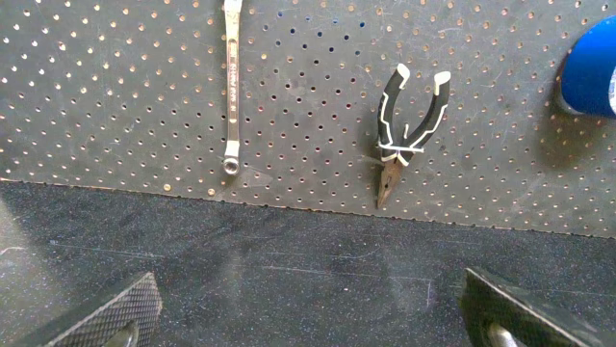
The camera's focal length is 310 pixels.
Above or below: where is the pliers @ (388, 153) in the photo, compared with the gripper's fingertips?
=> Above.
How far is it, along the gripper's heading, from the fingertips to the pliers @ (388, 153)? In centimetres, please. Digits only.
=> 23.1
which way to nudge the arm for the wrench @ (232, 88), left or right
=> left
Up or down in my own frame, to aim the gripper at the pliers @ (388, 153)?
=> down
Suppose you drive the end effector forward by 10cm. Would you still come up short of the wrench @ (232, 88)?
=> Yes.
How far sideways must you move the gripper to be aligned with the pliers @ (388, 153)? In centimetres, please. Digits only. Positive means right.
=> +7.4
